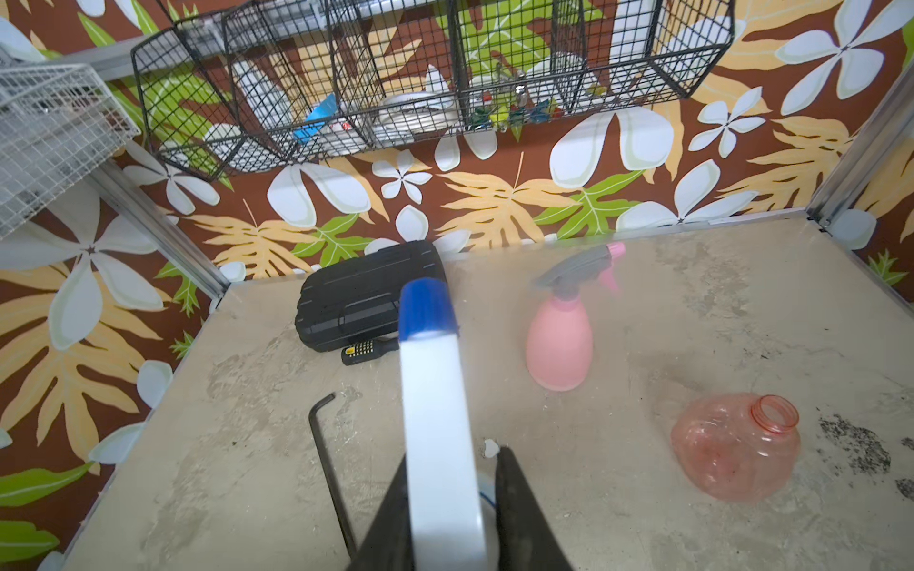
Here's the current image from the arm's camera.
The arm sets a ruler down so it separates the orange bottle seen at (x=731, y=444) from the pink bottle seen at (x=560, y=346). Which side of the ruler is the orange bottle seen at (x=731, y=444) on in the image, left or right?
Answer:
right
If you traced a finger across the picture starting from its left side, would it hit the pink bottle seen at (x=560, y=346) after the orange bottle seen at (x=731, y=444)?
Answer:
no
